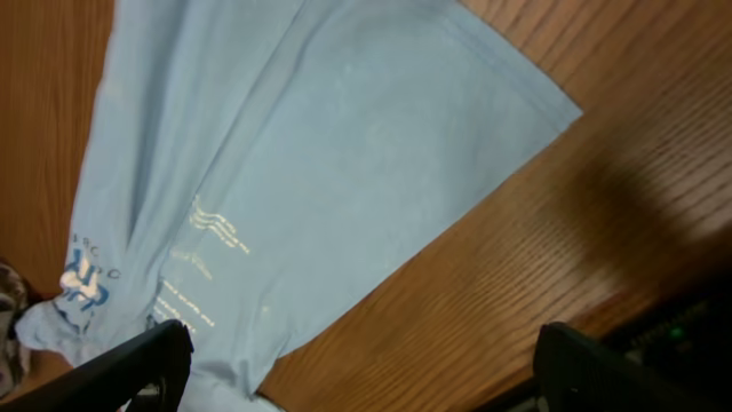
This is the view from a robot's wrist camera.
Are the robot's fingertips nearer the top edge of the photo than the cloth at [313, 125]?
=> No.
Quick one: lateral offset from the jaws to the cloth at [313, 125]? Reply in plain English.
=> The off-center distance of the cloth at [313, 125] from the gripper centerline is 3.7 cm left.
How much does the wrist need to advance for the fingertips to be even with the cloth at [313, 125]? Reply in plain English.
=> To be level with the cloth at [313, 125], the gripper must still advance 19.5 cm.
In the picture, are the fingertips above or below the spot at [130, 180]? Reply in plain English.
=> In the picture, the fingertips are below the spot at [130, 180].
